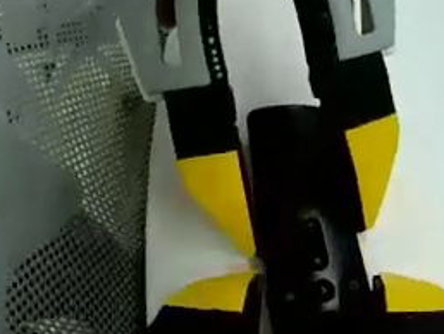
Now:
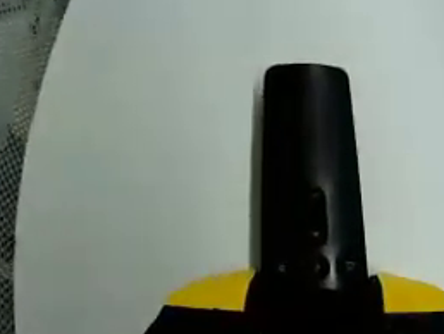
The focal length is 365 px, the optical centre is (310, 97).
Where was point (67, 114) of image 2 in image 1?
hidden
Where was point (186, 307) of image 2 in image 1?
on the gripper
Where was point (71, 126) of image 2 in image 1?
hidden
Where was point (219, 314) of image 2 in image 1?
on the gripper
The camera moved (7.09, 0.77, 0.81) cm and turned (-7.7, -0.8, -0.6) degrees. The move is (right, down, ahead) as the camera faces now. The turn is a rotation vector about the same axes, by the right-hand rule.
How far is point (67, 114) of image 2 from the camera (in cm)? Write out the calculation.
Same point in image 1: hidden, so can't triangulate
Estimated depth ≈ 16.0 cm
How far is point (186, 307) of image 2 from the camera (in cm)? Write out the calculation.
Same point in image 1: it moves with the camera, so can't triangulate
Estimated depth ≈ 8.0 cm
